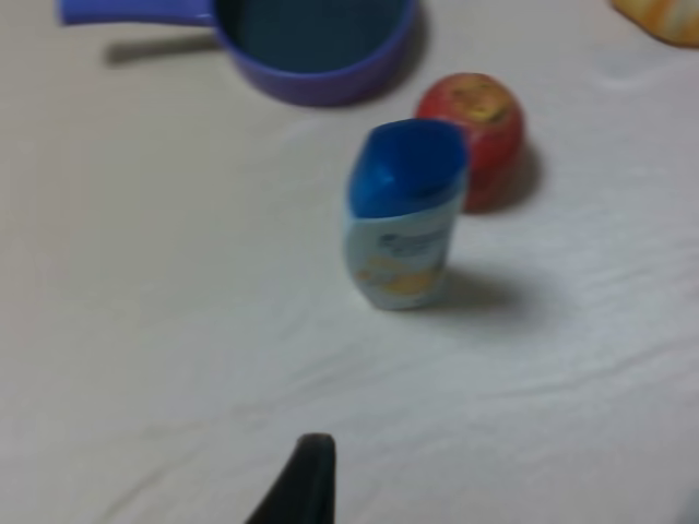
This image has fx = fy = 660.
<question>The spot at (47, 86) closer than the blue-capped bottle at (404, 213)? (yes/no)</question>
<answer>No</answer>
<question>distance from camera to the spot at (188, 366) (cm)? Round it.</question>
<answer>40 centimetres</answer>
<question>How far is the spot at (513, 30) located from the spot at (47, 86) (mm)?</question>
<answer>333 millimetres</answer>
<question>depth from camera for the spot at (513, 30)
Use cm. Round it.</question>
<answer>48 centimetres</answer>
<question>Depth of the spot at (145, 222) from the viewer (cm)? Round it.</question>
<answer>43 centimetres</answer>
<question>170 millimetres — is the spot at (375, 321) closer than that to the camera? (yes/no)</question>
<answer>No</answer>
